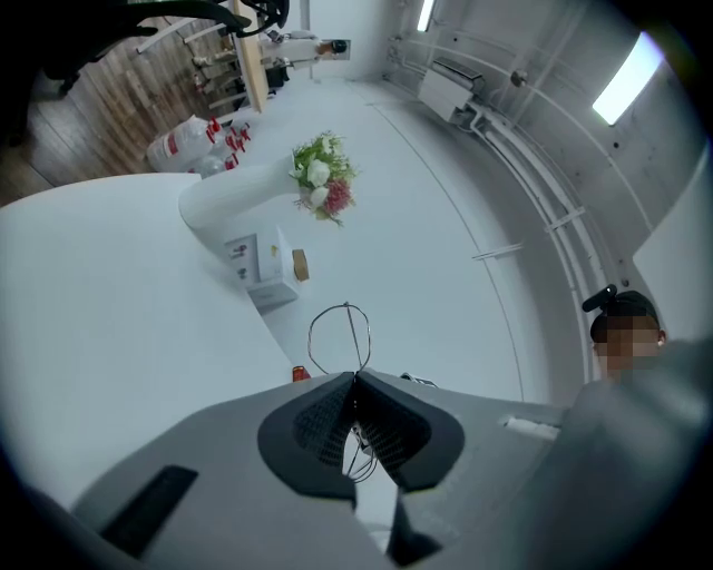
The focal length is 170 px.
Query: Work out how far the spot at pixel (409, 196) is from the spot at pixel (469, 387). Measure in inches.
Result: The distance is about 59.3in.
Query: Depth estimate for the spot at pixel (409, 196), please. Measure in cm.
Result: It's about 126.7cm away.
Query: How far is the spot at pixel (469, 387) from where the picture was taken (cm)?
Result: About 89.7cm from the camera.
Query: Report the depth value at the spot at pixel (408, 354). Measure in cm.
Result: Depth: 93.0cm.
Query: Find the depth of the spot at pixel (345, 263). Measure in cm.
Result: Its depth is about 104.9cm.
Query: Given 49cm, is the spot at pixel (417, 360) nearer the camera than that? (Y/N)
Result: N
